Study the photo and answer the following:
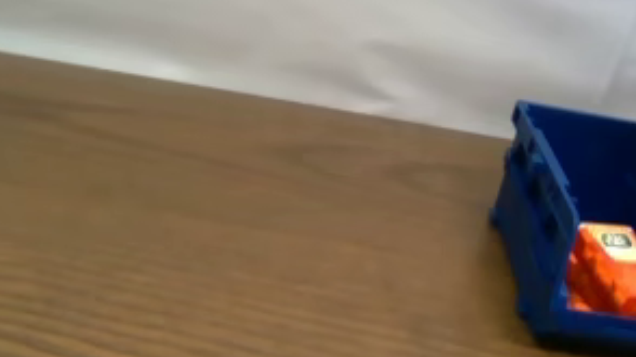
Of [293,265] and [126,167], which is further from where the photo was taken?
[126,167]

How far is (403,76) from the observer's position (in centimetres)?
60.5

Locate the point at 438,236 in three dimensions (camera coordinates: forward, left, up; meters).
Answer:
(0.469, -0.079, -0.039)

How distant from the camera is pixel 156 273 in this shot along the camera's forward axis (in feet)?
1.27

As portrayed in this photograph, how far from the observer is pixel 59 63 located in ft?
2.03

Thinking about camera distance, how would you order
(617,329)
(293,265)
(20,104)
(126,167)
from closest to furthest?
1. (617,329)
2. (293,265)
3. (126,167)
4. (20,104)

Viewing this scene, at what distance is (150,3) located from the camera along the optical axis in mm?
595

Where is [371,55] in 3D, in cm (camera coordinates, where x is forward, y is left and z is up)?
(59.8, -4.4, 10.3)

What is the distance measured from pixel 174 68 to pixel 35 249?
0.890 ft

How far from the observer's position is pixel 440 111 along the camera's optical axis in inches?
24.24

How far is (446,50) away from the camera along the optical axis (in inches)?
23.27

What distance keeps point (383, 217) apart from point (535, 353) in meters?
0.14

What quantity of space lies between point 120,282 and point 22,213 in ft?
0.30

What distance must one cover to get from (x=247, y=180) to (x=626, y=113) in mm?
334

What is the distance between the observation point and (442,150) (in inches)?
23.08

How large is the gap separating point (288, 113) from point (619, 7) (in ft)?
0.90

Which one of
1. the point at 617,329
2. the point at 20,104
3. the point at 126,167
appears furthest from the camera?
the point at 20,104

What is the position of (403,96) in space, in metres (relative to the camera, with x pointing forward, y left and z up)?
(0.614, -0.073, 0.070)

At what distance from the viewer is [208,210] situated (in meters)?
0.45

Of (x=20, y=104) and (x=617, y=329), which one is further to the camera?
(x=20, y=104)

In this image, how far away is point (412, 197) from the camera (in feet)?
1.68

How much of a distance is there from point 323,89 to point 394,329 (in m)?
0.29

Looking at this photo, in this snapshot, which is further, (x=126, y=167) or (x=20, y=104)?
(x=20, y=104)
